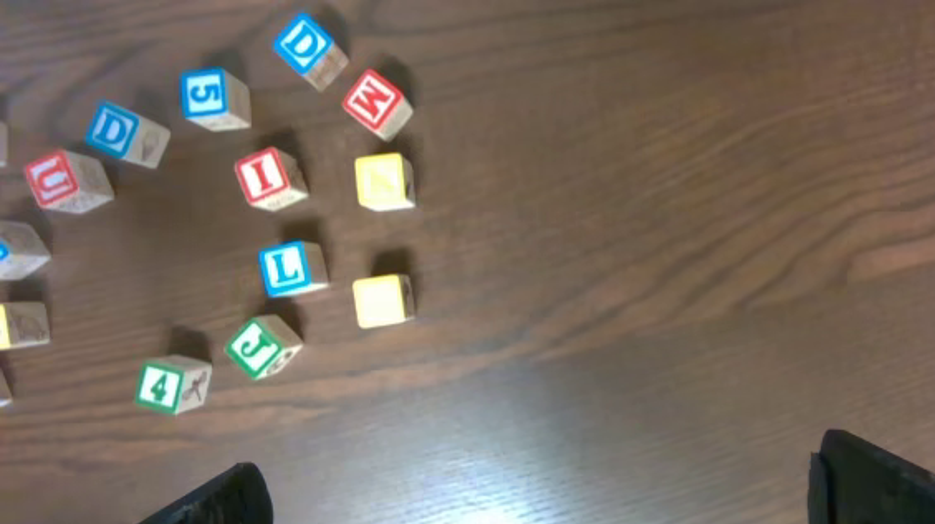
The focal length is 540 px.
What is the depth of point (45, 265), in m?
0.387
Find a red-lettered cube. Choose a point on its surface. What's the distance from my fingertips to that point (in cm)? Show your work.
Where the fingertips would meet: at (523, 492), depth ~ 9.5 cm
Red-lettered cube: at (376, 104), depth ~ 34.5 cm
Forward = object depth - fingertip depth = 34.5 - 9.5 = 25.0 cm
Right of the fingertips ~ -9.5 cm
Down from the fingertips ~ -15.7 cm
Straight-line distance = sqrt(forward**2 + right**2 + down**2) = sqrt(25.0**2 + (-9.5)**2 + (-15.7)**2) = 31.0 cm
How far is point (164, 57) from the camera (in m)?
0.381
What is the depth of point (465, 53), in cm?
37.3
